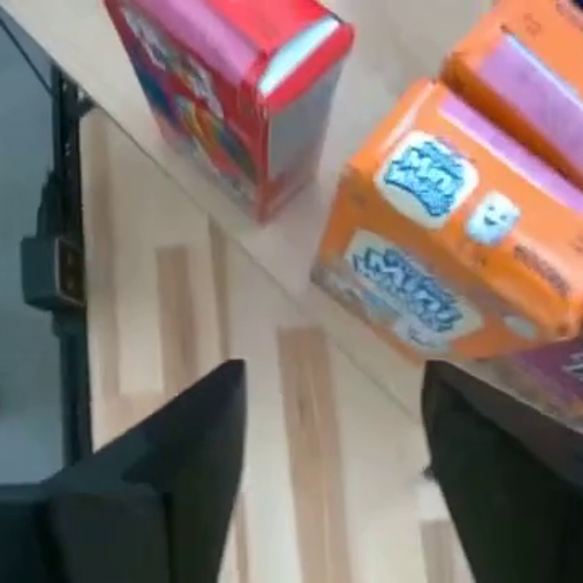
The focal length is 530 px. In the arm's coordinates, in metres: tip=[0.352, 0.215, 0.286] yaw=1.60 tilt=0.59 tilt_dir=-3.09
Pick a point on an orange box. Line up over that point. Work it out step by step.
Orange box: pixel (475, 227)
Spot straight below the gripper: (308, 407)
Offset right in the picture ≈ 0.035 m
Offset up in the picture ≈ 0.040 m
Picture right, in the arm's axes = (cos(yaw), sin(yaw)) = (cos(1.60), sin(1.60)) = (-0.029, 1.000)
Picture up, in the arm's axes = (-sin(yaw), cos(yaw)) = (-1.000, -0.029)
Move = offset right · picture right + offset up · picture up = 0.035 · (-0.029, 1.000) + 0.040 · (-1.000, -0.029) = (-0.041, 0.034) m
New position = tip + move = (0.352, 0.215) + (-0.041, 0.034) = (0.311, 0.249) m
Distance to move = √((-0.041)² + 0.034²) = 0.053 m
Lined up to begin with (within 0.02 m)? 0.053 ≥ 0.02, so no
